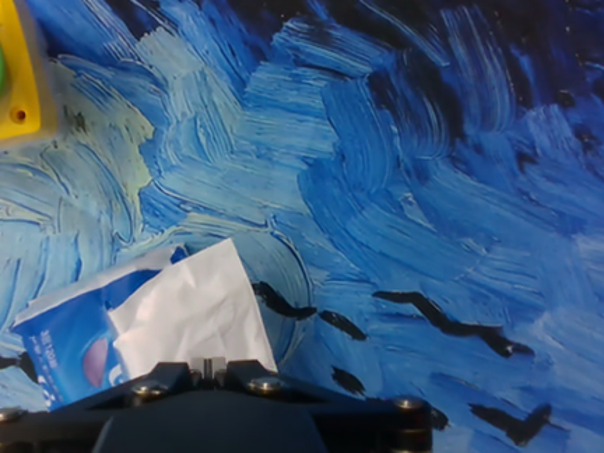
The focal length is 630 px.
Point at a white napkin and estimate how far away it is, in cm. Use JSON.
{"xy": [189, 318], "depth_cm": 29.8}
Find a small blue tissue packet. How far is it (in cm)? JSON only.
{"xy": [65, 329], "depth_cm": 30.1}
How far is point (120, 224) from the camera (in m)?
0.35
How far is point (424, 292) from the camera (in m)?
0.36
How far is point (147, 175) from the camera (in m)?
0.35
